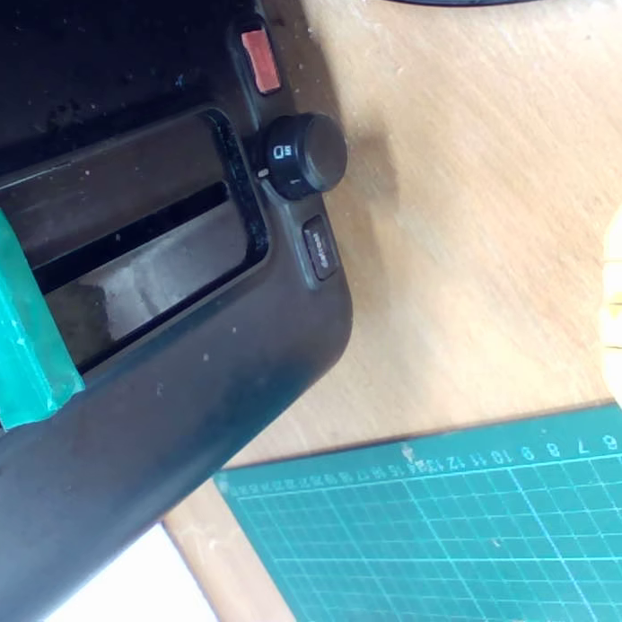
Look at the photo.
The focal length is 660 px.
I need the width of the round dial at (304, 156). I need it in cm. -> 3.7 cm wide.
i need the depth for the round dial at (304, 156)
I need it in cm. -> Estimated at 26.3 cm.
